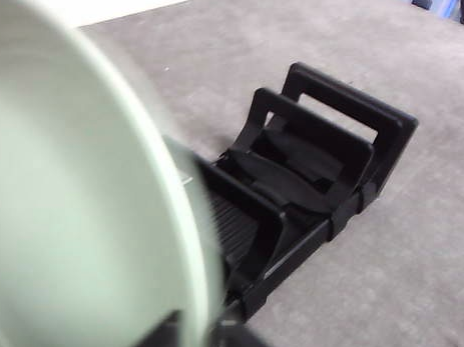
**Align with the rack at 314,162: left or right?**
right

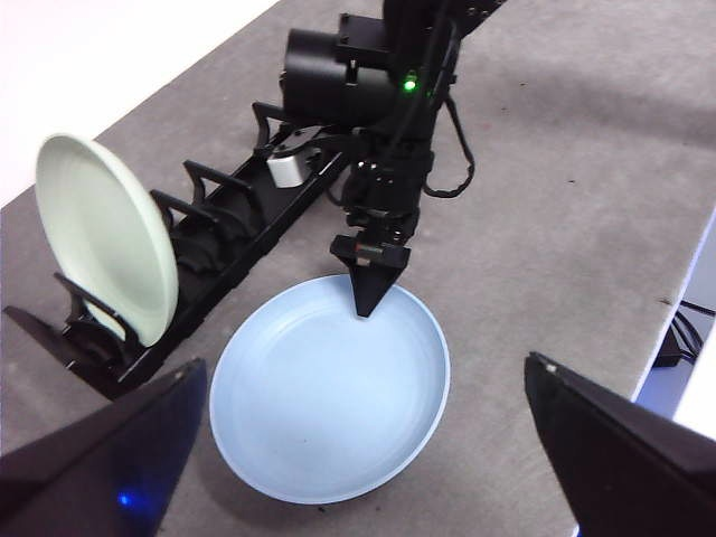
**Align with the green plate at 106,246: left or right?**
left

